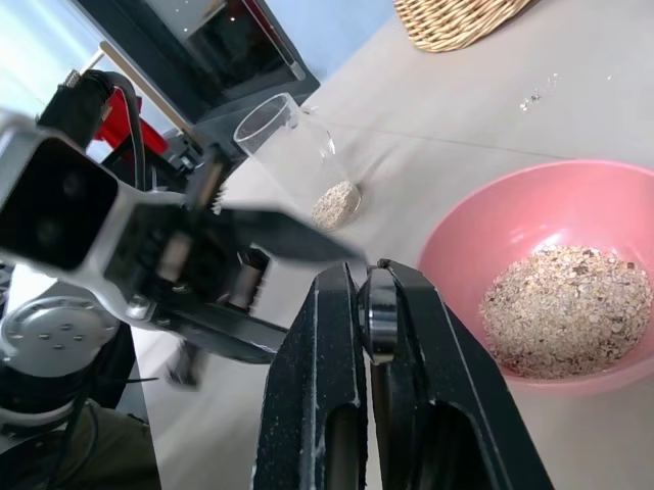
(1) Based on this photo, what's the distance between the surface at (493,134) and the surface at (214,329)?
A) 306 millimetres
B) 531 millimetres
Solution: A) 306 millimetres
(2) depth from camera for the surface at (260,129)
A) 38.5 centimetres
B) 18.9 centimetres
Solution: A) 38.5 centimetres
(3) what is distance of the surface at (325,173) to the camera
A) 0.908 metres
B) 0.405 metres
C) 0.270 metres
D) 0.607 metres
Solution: B) 0.405 metres
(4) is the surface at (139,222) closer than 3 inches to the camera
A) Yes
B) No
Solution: B) No
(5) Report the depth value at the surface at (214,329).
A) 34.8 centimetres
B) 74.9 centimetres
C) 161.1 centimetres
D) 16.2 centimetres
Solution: D) 16.2 centimetres
